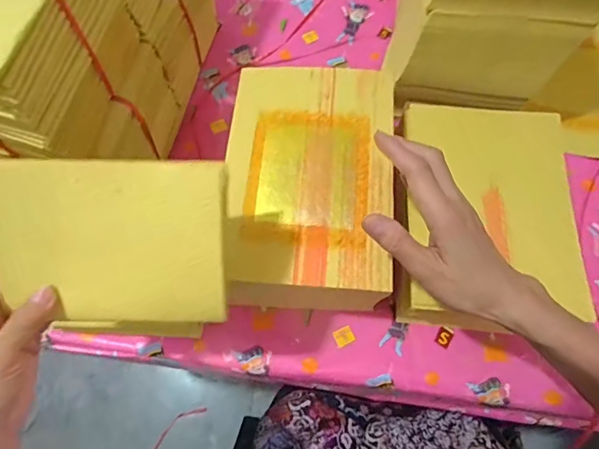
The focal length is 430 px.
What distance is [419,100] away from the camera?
510 mm

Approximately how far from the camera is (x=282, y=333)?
475mm

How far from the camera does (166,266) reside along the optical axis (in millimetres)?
305

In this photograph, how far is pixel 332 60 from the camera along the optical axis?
61.5cm

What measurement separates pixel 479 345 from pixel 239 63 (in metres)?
0.48

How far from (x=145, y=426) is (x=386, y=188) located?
106.1 cm

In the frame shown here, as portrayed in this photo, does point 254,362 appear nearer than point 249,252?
No

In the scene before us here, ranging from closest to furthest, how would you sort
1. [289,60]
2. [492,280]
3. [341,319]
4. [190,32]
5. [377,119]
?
[492,280]
[377,119]
[341,319]
[190,32]
[289,60]

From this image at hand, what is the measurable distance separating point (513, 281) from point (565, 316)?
0.160 ft

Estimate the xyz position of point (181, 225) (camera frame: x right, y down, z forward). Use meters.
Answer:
(-0.082, 0.001, 0.294)

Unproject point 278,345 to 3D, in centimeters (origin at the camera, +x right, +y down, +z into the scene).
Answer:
(-2.4, 13.2, 47.0)

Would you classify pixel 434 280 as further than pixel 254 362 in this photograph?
No

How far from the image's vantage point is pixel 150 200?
290mm

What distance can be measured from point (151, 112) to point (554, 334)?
43.9cm

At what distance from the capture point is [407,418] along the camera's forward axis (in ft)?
1.99

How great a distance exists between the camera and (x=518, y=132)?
1.566ft

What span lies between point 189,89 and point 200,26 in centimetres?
8.6

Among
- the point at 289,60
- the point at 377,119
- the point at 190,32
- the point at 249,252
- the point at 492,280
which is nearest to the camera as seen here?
the point at 492,280

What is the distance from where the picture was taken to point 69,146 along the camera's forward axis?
0.36 metres

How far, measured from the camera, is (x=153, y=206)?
0.29m

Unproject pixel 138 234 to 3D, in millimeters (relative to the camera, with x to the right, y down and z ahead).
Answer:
(-113, 7, 296)

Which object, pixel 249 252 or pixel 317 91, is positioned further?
pixel 317 91

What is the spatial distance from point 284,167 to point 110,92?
7.32 inches
